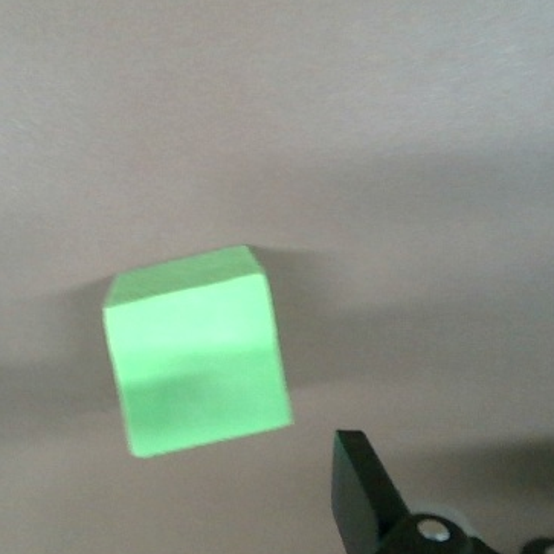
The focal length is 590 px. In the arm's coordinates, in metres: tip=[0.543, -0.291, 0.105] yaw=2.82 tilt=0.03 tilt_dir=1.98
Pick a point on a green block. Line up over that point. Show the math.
Green block: at (190, 327)
Going straight down, the gripper lands at: (165, 391)
Error right in the image ~ 0.010 m
Error up in the image ~ 0.024 m
Image right, in the arm's axes = (cos(yaw), sin(yaw)) = (cos(2.82), sin(2.82)) = (-0.949, 0.316)
Image up, in the arm's axes = (-sin(yaw), cos(yaw)) = (-0.316, -0.949)
Move = error right * image right + error up * image up = 0.010 * (-0.949, 0.316) + 0.024 * (-0.316, -0.949) = (-0.017, -0.020) m
New position = tip + move = (0.543, -0.291) + (-0.017, -0.020) = (0.526, -0.311) m
Distance to move = sqrt((-0.017)**2 + (-0.020)**2) = 0.026 m
Lined up to begin with (within 0.02 m)? 0.026 >= 0.02, so no
